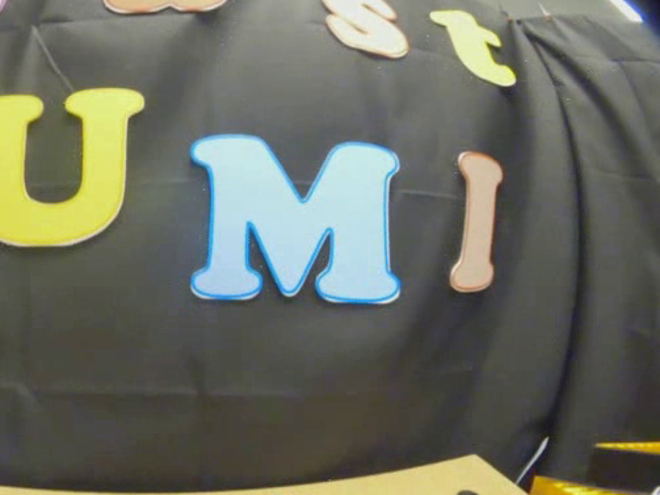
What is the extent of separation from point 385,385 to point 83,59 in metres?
0.854

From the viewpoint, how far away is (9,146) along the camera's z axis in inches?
20.41

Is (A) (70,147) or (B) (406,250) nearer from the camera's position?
(A) (70,147)

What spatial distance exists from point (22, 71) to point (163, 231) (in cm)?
42.3

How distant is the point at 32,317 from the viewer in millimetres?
516

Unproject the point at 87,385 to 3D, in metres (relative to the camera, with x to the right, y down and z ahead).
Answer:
(-0.374, 0.247, 0.545)

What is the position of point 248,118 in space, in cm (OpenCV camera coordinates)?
(-11.9, -25.1, 68.9)

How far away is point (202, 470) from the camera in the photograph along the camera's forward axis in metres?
0.623

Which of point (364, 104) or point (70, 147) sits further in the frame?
point (364, 104)

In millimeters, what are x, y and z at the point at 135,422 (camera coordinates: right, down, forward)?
(-302, 326, 575)

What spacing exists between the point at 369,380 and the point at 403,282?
8.22 inches

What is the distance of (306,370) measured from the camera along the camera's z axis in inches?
28.03

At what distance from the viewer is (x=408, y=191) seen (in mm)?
791

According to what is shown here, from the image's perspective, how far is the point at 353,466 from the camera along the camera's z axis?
0.743 m

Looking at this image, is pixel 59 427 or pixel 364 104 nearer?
pixel 59 427

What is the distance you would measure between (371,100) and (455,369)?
1.922 feet

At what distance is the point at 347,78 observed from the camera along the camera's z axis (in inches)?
31.06

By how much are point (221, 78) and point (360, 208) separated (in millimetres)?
346

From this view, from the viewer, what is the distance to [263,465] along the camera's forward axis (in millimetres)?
672

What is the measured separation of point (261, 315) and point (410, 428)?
15.43 inches

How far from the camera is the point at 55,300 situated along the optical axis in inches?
21.08
